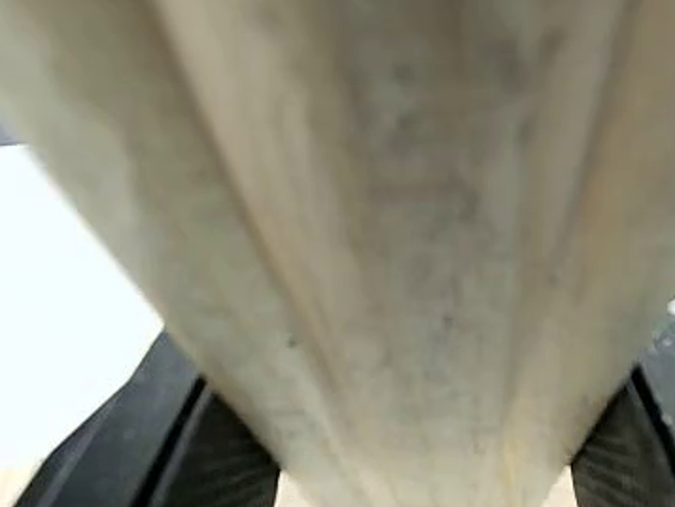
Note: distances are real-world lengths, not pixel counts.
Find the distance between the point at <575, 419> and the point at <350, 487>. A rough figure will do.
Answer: 3 centimeters.
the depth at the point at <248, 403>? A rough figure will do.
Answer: 7 centimeters.
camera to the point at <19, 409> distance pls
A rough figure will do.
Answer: 24 centimeters.
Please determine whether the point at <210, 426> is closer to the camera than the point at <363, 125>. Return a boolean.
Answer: False
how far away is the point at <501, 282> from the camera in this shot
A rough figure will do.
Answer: 5 centimeters.
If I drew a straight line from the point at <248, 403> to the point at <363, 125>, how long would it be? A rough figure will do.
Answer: 4 centimeters.
